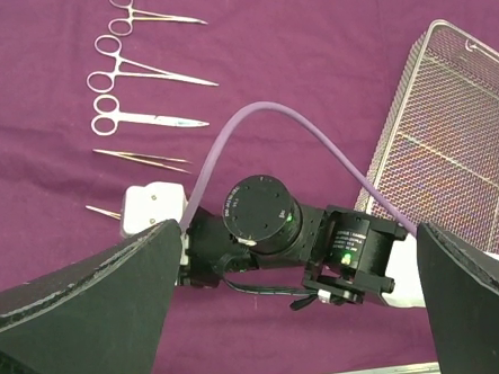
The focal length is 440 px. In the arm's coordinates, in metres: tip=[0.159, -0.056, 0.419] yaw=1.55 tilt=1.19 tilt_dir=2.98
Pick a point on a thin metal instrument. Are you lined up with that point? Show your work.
Thin metal instrument: pixel (135, 157)
Where the gripper would land if lowered vertically: (199, 282)
Gap right in the picture ≈ -0.088 m
Gap up in the picture ≈ 0.143 m
Picture right, in the arm's axes = (cos(yaw), sin(yaw)) = (cos(1.55), sin(1.55)) = (0.021, 1.000)
Picture up, in the arm's axes = (-sin(yaw), cos(yaw)) = (-1.000, 0.021)
Move = gap right × picture right + gap up × picture up = -0.088 × (0.021, 1.000) + 0.143 × (-1.000, 0.021) = (-0.145, -0.085) m
New position = tip + move = (0.159, -0.056) + (-0.145, -0.085) = (0.014, -0.141) m
Length of the move = √((-0.145)² + (-0.085)²) = 0.168 m
Lined up (within 0.02 m)? 0.168 ≥ 0.02, so no
